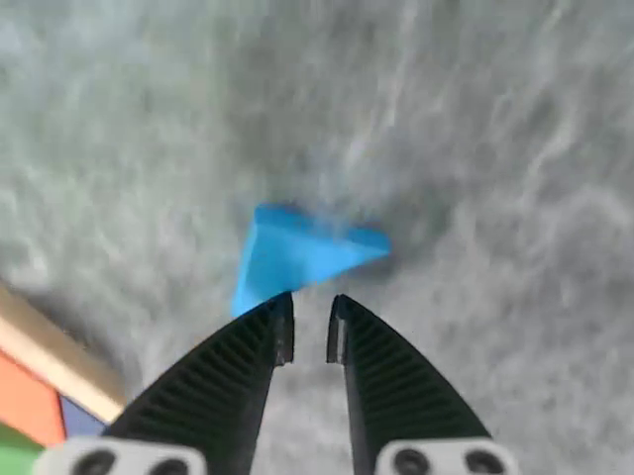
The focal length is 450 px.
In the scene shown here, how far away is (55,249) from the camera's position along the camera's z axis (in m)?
0.119

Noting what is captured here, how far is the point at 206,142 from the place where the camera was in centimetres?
10.5

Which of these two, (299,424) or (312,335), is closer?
(312,335)

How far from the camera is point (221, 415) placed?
0.085m

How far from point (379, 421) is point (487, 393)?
0.259 ft

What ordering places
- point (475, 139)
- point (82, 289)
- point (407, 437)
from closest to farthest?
point (407, 437), point (475, 139), point (82, 289)

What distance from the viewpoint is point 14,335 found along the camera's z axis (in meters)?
0.122

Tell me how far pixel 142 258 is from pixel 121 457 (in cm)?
6.1

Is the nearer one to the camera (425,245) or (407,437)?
(407,437)

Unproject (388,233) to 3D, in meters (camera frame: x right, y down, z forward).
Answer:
(0.016, -0.001, 0.117)

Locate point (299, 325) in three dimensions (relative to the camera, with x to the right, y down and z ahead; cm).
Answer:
(-0.8, 2.6, 13.4)

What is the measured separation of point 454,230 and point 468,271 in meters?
0.014

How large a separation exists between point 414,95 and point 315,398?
10.2cm

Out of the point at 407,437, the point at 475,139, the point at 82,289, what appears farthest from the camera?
the point at 82,289

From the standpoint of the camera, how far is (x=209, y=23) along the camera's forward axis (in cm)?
9.2

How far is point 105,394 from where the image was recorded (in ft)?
0.449

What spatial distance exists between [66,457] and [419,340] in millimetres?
96

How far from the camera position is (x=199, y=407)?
0.284 feet

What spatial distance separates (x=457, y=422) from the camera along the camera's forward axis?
0.084m

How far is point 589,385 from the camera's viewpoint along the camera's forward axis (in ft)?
0.480

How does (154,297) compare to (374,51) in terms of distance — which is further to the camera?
(154,297)

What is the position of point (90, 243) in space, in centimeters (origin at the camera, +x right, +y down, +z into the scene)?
(-6.2, 0.2, 11.9)

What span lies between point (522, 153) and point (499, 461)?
68 millimetres
